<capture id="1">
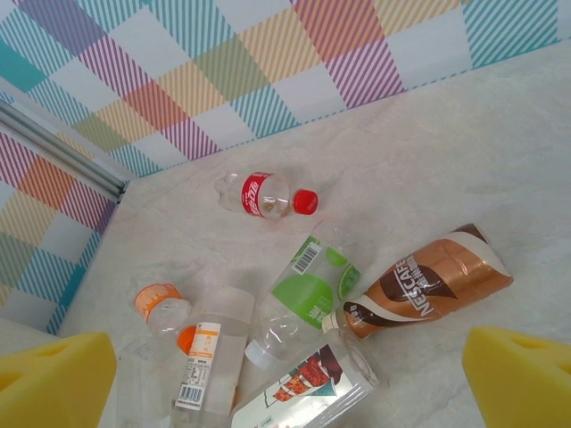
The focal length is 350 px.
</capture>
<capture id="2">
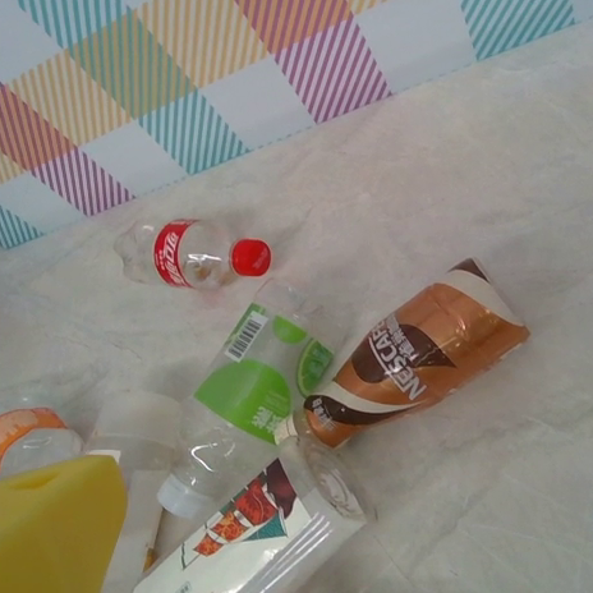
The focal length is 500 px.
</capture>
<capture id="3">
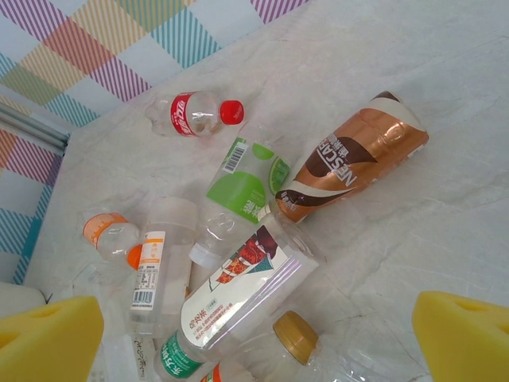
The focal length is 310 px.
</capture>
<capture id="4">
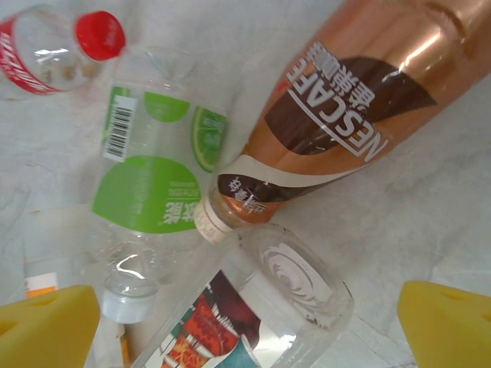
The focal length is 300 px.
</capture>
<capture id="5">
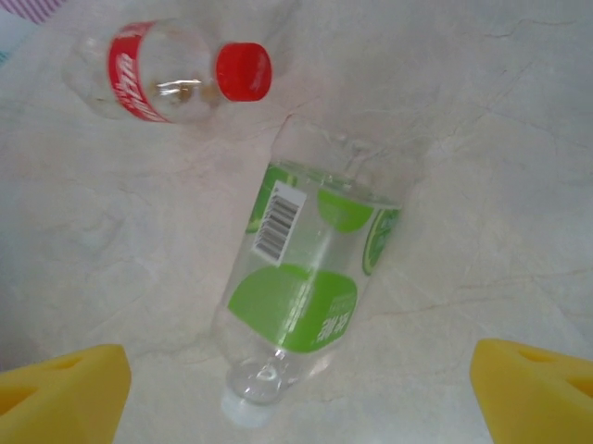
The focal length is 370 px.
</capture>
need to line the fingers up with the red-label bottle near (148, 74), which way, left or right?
Left
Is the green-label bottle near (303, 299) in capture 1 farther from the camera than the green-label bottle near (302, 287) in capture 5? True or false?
True
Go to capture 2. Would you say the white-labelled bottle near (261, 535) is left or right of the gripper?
Left
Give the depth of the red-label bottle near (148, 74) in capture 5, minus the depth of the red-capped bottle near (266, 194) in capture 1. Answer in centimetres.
-23.9 centimetres
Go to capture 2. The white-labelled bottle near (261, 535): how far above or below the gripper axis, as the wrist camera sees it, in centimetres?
Down by 14.2 centimetres
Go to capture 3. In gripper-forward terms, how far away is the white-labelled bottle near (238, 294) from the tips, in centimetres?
12.1 centimetres
